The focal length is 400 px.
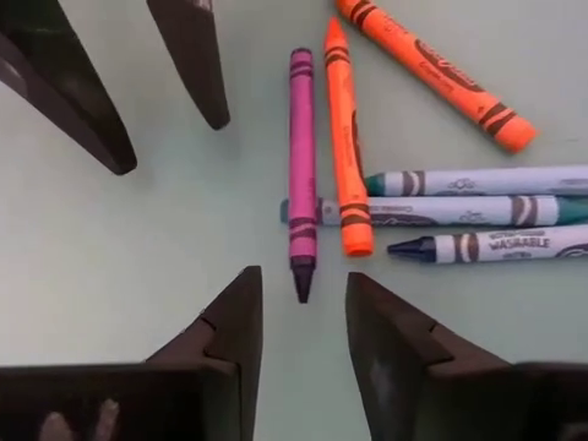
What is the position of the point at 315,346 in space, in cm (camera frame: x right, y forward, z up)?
(0.6, 12.5, -3.9)

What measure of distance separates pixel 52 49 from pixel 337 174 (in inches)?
3.89

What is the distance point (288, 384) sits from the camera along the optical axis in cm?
12.4

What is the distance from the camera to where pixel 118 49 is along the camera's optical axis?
0.177 metres

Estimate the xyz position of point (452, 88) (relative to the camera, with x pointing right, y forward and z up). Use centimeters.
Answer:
(5.0, 12.9, 4.2)

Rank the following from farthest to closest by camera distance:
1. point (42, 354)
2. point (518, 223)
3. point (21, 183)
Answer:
point (21, 183)
point (42, 354)
point (518, 223)

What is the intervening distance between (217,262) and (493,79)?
0.111 m

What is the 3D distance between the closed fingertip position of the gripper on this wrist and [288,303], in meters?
0.023

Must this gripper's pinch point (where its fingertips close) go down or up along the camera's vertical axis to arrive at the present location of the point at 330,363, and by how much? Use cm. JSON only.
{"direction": "down", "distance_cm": 2.5}

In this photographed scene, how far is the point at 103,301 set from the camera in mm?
145

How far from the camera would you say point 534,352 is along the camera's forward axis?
0.112m

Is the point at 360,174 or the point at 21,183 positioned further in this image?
the point at 21,183

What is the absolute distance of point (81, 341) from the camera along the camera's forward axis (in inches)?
5.63

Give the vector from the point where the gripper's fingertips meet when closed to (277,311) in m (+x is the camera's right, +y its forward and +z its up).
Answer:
(-0.007, 0.021, -0.011)

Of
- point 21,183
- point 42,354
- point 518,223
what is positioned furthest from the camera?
point 21,183

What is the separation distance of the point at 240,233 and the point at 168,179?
39 mm

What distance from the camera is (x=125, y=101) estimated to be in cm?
16.9

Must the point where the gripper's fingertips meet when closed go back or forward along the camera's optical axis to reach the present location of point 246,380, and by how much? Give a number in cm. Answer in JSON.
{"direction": "back", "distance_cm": 2.9}

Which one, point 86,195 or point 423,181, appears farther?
point 86,195

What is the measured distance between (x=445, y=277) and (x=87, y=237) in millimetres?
133

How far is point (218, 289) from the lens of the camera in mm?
137

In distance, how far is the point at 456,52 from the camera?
0.458ft

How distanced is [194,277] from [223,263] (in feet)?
0.040

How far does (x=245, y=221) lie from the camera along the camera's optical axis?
14.1 cm

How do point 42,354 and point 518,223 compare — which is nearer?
point 518,223

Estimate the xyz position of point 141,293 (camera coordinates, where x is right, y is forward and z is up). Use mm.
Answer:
(-57, 143, -27)

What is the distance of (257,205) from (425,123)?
0.063 meters
